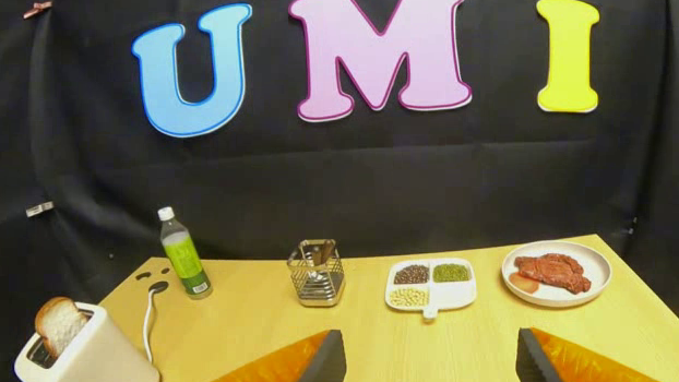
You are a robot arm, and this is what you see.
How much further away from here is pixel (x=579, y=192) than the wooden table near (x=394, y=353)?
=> Just about 25.1 centimetres.
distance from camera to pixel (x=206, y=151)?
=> Looks like 82.3 centimetres.
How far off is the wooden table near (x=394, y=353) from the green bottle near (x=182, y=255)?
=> 45.9 centimetres
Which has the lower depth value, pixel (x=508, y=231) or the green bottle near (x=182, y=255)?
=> Closer: the green bottle near (x=182, y=255)
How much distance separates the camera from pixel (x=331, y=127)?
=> Maybe 76.3 centimetres.
